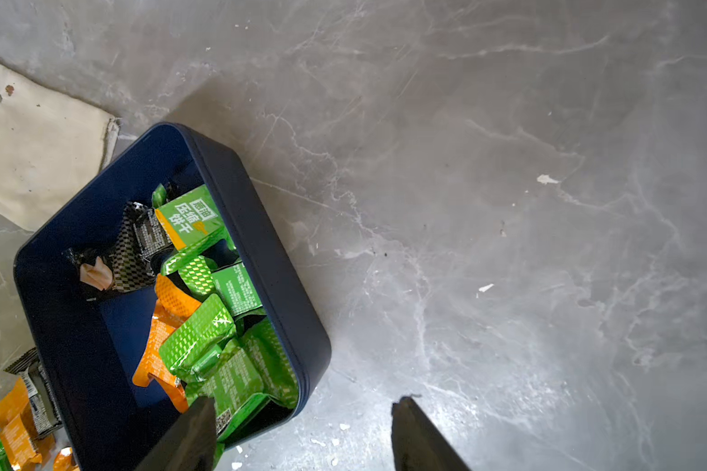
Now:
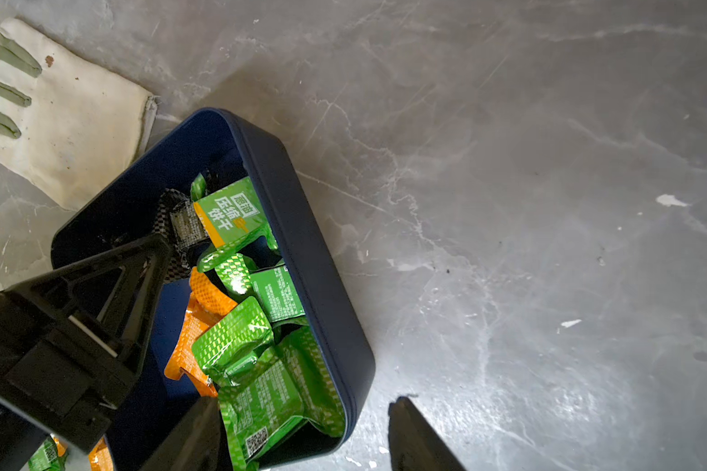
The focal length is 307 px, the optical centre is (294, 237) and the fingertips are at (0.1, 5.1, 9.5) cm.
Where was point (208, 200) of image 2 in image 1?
[168, 207]
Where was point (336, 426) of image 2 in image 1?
[294, 400]
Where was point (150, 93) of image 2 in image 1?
[112, 116]
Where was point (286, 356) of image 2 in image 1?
[248, 346]
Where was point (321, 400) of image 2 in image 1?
[280, 379]
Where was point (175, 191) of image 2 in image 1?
[138, 203]
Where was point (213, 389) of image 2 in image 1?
[181, 388]
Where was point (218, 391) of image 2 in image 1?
[186, 388]
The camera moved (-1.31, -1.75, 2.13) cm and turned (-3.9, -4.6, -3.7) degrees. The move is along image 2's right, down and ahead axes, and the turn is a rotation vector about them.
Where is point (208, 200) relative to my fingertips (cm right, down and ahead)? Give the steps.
In image 1: (168, 207)
Lens distortion: small
Corrected for the turn = (168, 207) rotated by (3.9, 4.6, 3.7) degrees = (198, 180)
Shift in y = 180 - 200 = -20 px
Pixels from centre = 180 - 237 = -57 px
Depth = (focal length * move down - pixels from centre * move ahead) / shift = (307 * (-1.75) - (-57) * 2.13) / (-20) = (-537.25 - (-121.41)) / (-20) = -415.84 / (-20) = 20.8 cm
Right of the camera = (x - centre x) * depth / focal length = (208 - 294) * 20.8 / 307 = -5.8 cm
Down from the camera = (y - centre y) * depth / focal length = (200 - 237) * 20.8 / 307 = -2.5 cm
From the fingertips = (right, down, depth) - fingertips = (-5.8, -2.5, 20.8) - (0.1, 5.1, 9.5) = (-5.9, -7.6, 11.3) cm
Between the fingers? no
